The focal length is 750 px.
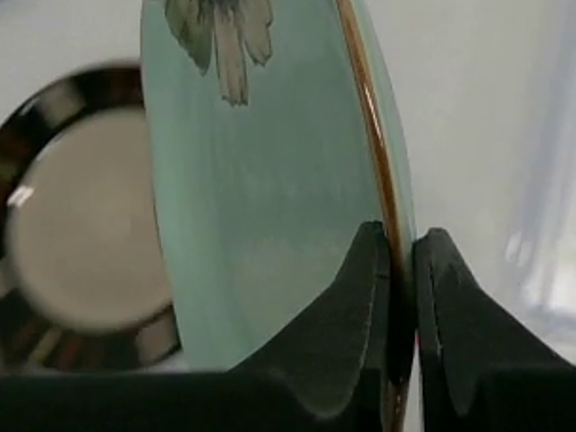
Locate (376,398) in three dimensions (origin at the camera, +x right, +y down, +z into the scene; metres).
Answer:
(0.008, 0.017, 0.071)

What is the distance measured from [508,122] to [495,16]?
0.080 meters

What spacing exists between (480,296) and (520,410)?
70mm

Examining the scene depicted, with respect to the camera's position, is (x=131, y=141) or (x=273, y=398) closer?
(x=273, y=398)

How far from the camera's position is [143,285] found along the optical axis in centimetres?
54.5

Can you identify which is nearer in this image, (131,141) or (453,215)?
(453,215)

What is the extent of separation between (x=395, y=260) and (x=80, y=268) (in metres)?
0.471

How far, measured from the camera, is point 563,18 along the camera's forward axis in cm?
49.2

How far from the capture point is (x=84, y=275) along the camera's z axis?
56.1 centimetres

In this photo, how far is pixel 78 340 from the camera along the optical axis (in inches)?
21.44

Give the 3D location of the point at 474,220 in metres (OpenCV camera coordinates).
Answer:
(0.125, 0.004, 0.490)

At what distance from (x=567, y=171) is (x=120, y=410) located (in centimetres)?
48.1

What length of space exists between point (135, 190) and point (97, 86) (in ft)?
0.279

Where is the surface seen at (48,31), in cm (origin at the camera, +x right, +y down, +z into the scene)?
(-18.8, -14.8, 61.8)

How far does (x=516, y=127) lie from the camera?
0.491 m

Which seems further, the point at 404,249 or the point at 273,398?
the point at 404,249

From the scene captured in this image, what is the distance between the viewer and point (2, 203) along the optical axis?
58.4 cm

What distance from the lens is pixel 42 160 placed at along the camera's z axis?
586 mm

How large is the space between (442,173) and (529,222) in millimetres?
68

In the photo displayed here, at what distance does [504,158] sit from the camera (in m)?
0.490

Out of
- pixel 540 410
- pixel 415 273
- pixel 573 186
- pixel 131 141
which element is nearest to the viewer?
pixel 540 410

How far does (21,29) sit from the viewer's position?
0.626 meters

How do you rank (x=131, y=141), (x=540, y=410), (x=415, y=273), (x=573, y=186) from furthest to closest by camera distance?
(x=131, y=141), (x=573, y=186), (x=415, y=273), (x=540, y=410)
